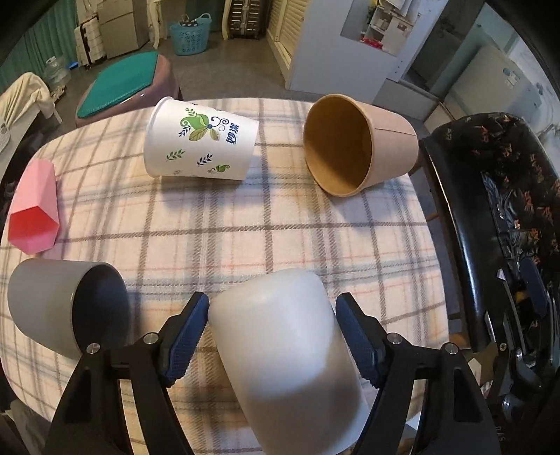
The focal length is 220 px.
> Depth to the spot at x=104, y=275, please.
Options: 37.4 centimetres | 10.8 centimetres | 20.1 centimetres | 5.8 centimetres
10.8 centimetres
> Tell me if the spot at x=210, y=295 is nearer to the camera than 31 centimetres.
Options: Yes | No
Yes
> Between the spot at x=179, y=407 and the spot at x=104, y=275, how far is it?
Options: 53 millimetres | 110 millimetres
110 millimetres
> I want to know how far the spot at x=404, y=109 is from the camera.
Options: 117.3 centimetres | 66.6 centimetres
117.3 centimetres
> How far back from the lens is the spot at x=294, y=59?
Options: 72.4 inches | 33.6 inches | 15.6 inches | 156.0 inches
33.6 inches
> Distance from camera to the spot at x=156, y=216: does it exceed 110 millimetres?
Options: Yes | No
Yes
